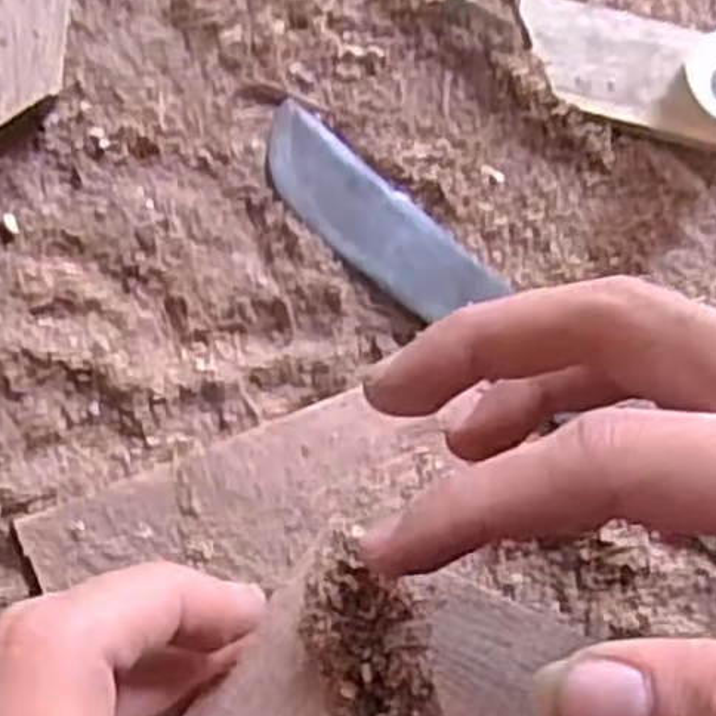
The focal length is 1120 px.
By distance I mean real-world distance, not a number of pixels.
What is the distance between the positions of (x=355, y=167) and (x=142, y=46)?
81 mm

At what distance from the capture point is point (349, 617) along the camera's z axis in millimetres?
223

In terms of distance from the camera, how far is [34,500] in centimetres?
36.3

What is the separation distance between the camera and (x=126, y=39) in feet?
1.272

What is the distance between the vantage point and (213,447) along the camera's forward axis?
379 mm

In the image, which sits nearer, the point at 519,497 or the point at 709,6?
the point at 519,497

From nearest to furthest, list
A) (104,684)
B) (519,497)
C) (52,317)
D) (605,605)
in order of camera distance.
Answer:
(104,684), (519,497), (52,317), (605,605)

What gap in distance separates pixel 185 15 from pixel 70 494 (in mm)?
165

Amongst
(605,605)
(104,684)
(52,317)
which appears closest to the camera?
(104,684)

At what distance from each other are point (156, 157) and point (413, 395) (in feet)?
0.603

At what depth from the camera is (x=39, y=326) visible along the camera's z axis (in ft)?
1.207

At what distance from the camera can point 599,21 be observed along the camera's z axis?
421 millimetres

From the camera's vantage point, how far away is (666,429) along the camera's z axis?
7.54 inches

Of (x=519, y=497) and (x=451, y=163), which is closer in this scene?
(x=519, y=497)

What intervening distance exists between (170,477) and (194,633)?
7.61 inches

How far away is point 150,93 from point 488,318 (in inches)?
7.93

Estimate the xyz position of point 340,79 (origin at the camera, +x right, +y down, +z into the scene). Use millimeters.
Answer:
(-7, -94, 404)

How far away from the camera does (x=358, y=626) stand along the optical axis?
0.729 ft

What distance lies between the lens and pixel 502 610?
0.735ft

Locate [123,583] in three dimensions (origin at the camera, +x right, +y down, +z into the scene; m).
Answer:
(-0.037, 0.036, 0.172)

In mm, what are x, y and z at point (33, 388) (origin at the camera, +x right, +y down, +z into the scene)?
(-108, 10, 366)
